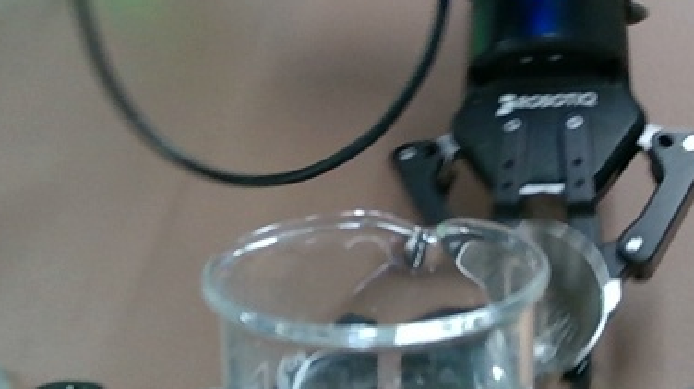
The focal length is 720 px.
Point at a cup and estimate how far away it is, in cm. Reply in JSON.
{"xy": [381, 332], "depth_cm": 10.0}
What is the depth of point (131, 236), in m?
0.475
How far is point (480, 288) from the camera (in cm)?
14.7
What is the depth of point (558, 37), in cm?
26.2
